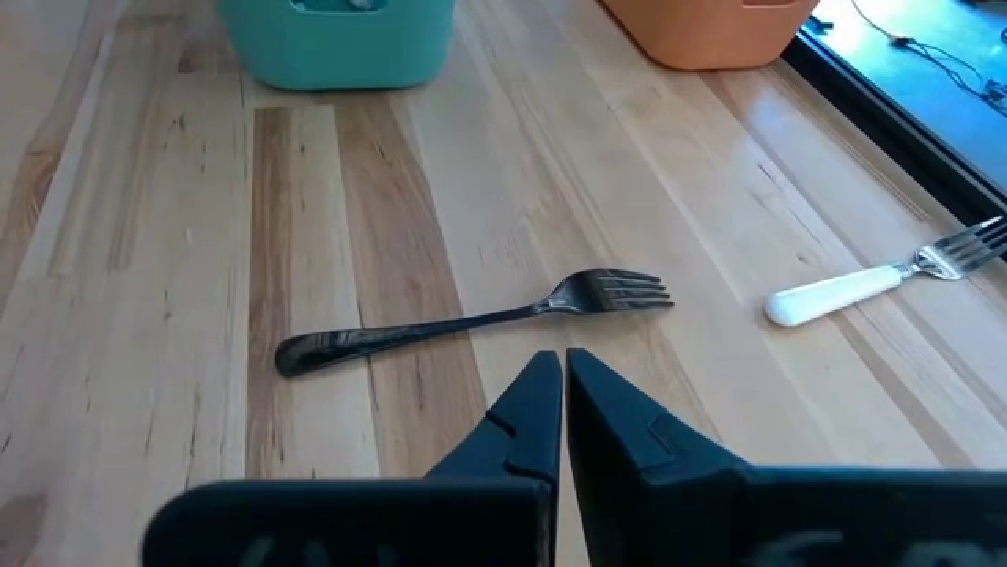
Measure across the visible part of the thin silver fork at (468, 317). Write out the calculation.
Actual size ≈ 17.4 cm
Edge pixels: (275, 353), (660, 282)
Size in the image = √((660 − 275)² + (353 − 282)²) = 391 px
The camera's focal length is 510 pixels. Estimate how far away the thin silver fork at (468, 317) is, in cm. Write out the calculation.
Depth = focal length × actual size ÷ size in the image = 510 × 17.4 ÷ 391 = 22.7 cm
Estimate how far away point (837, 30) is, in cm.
261.1
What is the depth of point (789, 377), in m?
0.228
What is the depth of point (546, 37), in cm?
39.5
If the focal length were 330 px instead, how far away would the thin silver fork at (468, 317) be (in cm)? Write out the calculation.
Depth = focal length × actual size ÷ size in the image = 330 × 17.4 ÷ 391 = 14.7 cm
